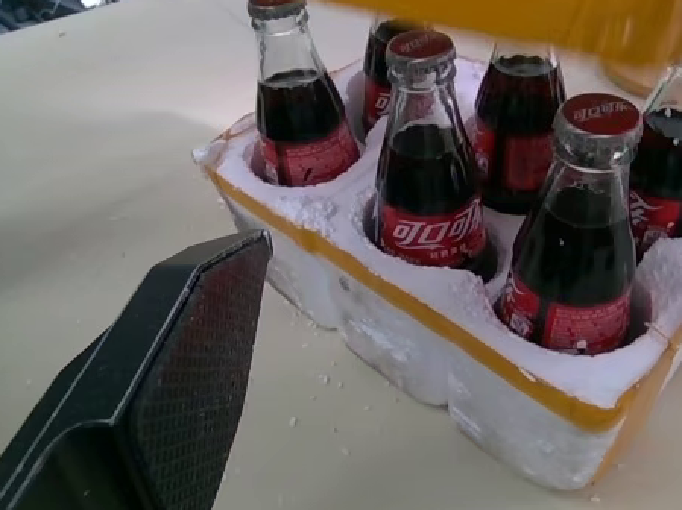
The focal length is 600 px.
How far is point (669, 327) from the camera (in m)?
0.231
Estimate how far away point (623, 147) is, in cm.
19.6
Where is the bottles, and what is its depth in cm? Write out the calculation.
Position in the image: (430, 192)
Opposite edges: (375, 171), (473, 150)
Span in pixels = √((473 − 375)² + (171 − 150)²) = 100 px
Real span ≈ 4.5 cm
Depth = focal length × real span ÷ span in pixels = 600 × 4.5 ÷ 100 = 27.0 cm
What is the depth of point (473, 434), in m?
0.289
